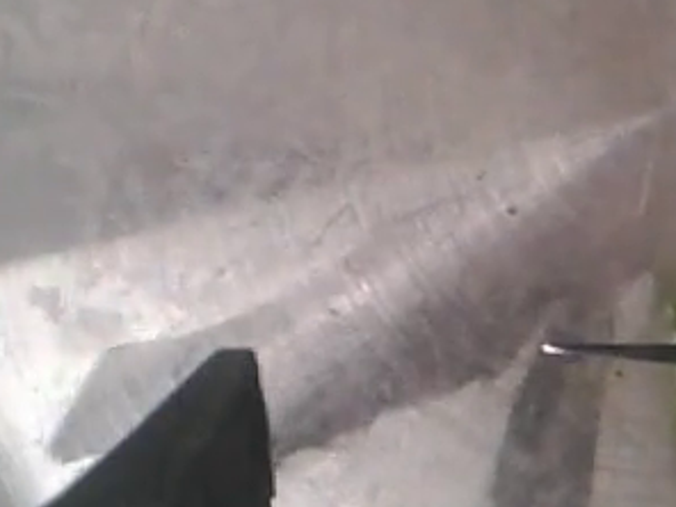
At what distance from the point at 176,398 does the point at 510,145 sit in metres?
0.073

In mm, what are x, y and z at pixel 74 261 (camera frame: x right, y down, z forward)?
(-36, 1, 164)

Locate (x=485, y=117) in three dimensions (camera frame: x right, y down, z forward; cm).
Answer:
(2.1, -2.0, 16.3)

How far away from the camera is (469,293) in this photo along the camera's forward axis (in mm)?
162

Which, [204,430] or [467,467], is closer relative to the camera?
[204,430]

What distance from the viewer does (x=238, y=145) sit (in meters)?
0.163

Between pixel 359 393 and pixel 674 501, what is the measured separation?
48mm

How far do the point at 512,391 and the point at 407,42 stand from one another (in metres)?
0.053

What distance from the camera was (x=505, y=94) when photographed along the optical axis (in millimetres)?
163

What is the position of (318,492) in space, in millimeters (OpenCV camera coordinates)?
(-2, 33, 165)

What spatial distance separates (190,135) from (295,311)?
0.029m

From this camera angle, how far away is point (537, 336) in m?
0.162

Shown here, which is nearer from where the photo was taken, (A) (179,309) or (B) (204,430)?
(B) (204,430)

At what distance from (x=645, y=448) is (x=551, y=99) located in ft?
0.172

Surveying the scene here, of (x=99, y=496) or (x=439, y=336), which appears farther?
(x=439, y=336)

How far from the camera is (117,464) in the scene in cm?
9.6

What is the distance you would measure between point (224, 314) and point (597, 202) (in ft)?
0.183

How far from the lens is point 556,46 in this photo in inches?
6.41

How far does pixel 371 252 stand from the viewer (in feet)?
0.534

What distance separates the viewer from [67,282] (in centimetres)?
16.4

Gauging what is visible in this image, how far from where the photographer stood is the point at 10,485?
6.54 inches
